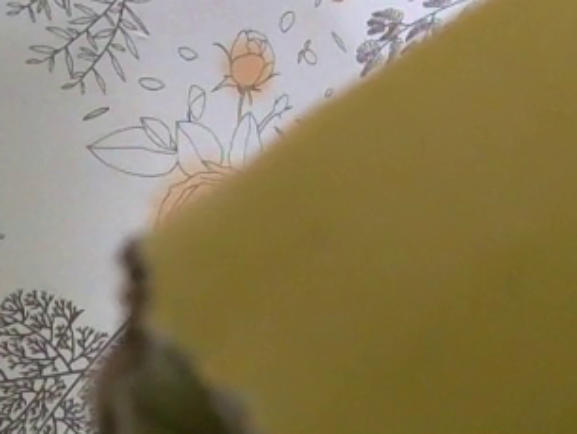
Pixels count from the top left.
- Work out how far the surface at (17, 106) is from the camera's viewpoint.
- 19.2 cm
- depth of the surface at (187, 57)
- 22.0 cm
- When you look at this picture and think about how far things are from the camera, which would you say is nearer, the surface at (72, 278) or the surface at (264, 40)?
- The surface at (72, 278)
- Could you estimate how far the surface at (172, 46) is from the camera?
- 21.8 cm
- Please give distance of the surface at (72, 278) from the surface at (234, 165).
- 6.0 cm
